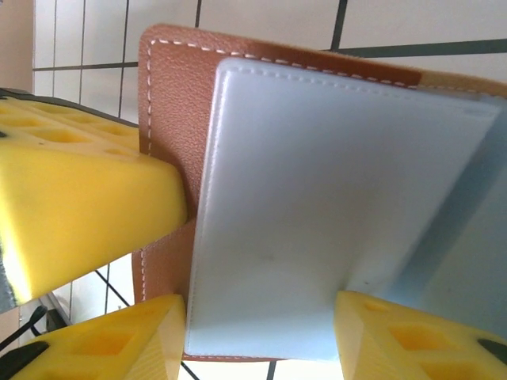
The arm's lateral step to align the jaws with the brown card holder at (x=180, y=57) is 1.7 cm to the left.
